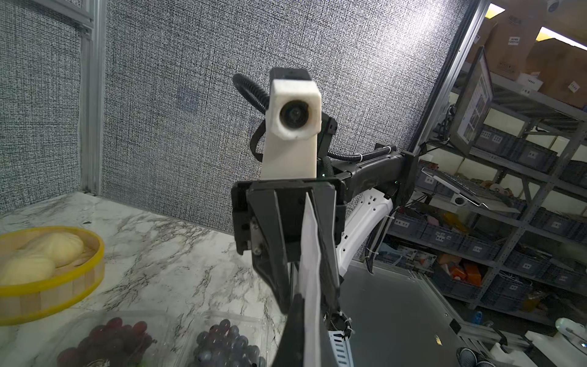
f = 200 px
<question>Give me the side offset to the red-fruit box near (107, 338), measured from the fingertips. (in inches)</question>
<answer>Around 10.1in to the left.</answer>
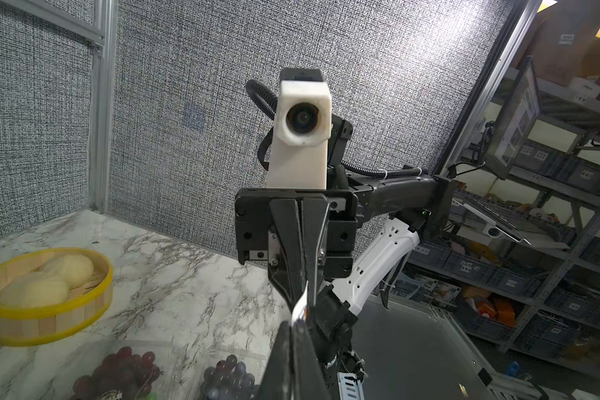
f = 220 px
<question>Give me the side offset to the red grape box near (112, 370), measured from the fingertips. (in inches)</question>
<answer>Around 9.1in to the left.</answer>
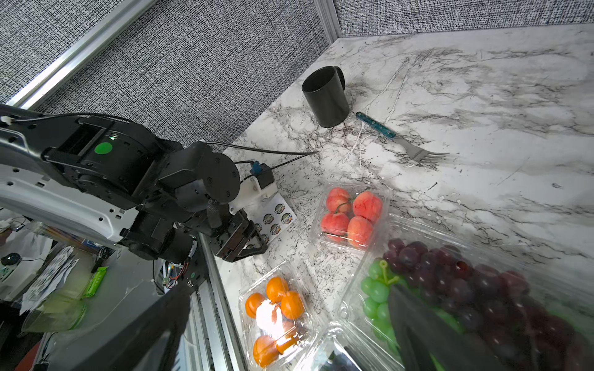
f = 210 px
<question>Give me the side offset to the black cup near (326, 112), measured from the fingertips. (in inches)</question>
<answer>Around 3.2in to the right.</answer>
